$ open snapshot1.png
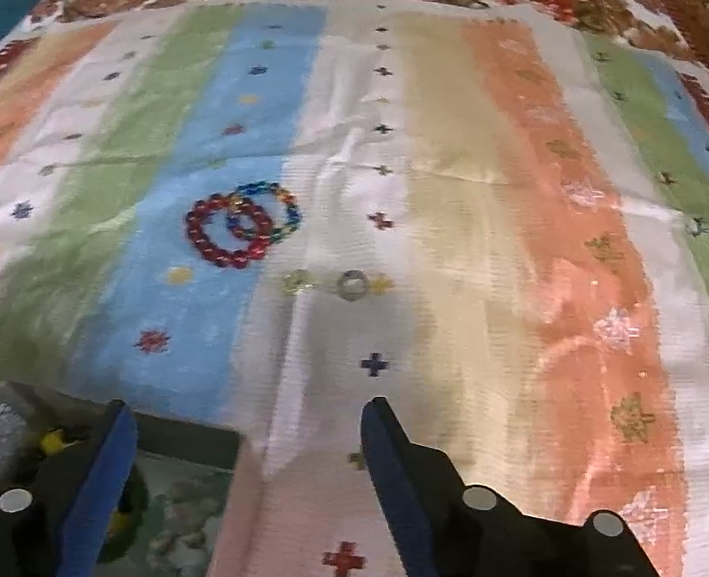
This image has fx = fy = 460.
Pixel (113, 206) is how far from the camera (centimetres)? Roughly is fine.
35 cm
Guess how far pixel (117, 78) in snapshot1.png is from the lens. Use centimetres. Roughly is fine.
48 cm
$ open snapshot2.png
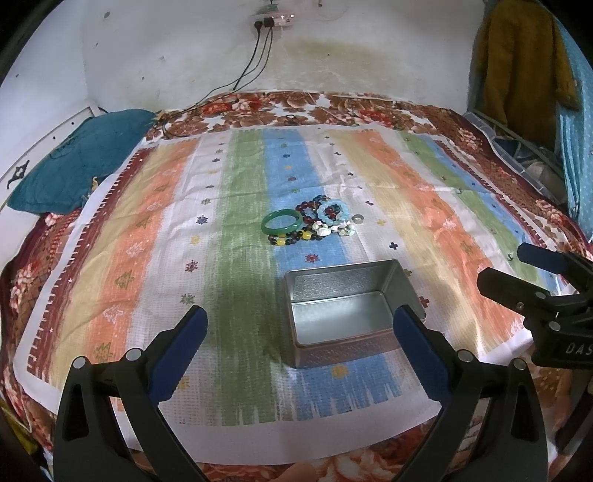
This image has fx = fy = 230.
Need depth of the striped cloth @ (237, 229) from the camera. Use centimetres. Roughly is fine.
39 cm
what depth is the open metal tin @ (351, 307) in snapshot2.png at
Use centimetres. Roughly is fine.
29 cm
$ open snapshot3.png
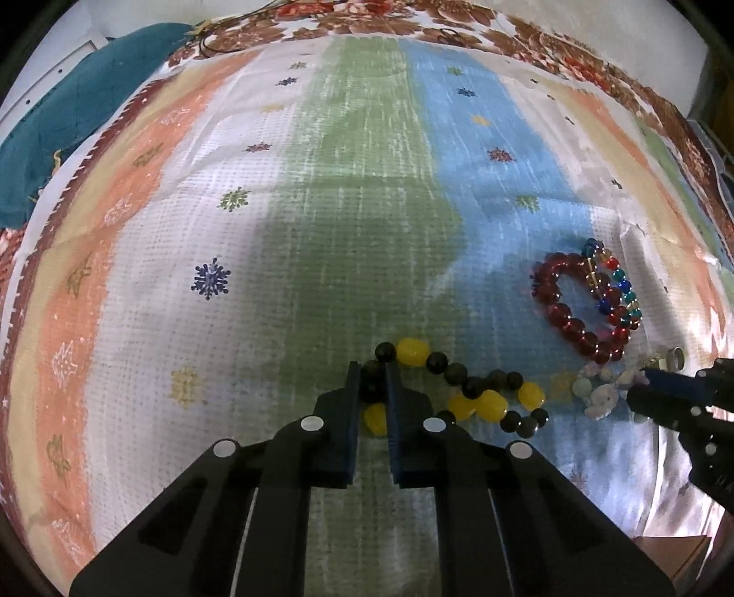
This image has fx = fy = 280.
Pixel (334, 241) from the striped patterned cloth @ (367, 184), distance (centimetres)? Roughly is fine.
5 cm
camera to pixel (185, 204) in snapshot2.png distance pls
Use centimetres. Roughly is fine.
43 cm
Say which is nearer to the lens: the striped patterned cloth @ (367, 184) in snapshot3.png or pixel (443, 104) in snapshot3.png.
the striped patterned cloth @ (367, 184) in snapshot3.png
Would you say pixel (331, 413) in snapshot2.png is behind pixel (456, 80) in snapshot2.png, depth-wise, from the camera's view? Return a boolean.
false
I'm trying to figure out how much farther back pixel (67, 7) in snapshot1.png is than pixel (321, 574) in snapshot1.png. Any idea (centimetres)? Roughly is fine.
46 cm
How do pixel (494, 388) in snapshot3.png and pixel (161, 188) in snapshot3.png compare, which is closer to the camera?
pixel (494, 388) in snapshot3.png
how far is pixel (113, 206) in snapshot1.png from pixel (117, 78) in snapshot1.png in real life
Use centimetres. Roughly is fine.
25 cm
